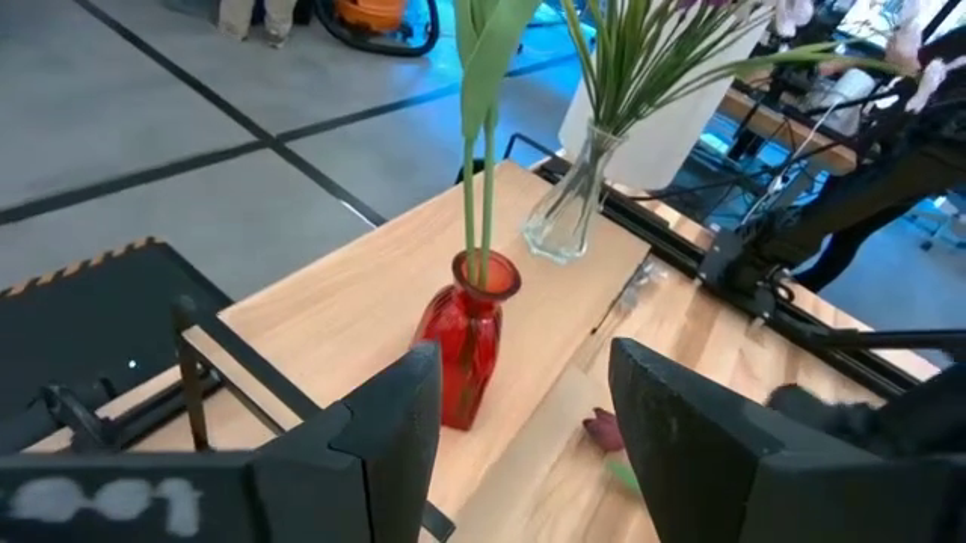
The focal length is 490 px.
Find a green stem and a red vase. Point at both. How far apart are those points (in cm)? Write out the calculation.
Green stem: pixel (491, 112), depth ≈ 22.9 cm
Red vase: pixel (461, 323), depth ≈ 26.7 cm
Gap across the image ≈ 10.4 cm
Depth gap = 26.7 − 22.9 = 3.8 cm
Straight-line distance = √(gap across the image² + depth gap²) = √(10.4² + 3.8²) = 11.1 cm
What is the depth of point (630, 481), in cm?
49.1
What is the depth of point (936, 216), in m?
3.584
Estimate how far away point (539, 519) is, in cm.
43.6
